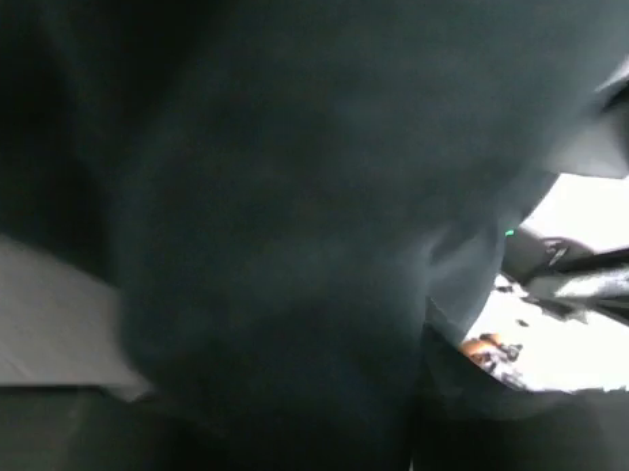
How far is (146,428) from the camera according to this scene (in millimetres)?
41

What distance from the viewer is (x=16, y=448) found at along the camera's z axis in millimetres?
32

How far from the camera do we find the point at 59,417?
1.30 inches

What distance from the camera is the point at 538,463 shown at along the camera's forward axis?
3.7 centimetres

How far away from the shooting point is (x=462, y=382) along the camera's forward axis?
7.7cm

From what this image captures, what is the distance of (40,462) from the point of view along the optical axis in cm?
3.1

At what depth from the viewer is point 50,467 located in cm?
3.1

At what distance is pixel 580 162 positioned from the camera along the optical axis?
0.761 ft
